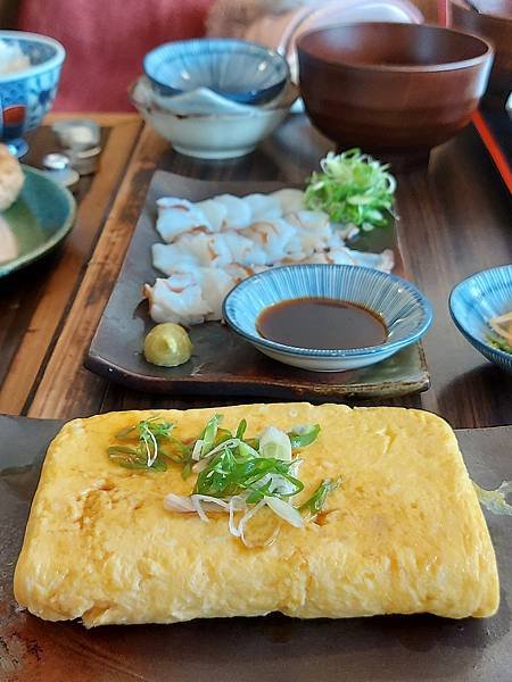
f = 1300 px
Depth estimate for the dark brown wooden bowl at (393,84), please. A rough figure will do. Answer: Somewhere near 79 cm.
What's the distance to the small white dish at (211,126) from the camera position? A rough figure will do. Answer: The camera is 84 cm from the small white dish at (211,126).
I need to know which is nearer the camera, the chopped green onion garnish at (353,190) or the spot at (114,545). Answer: That's the spot at (114,545).
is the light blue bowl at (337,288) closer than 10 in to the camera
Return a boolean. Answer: false
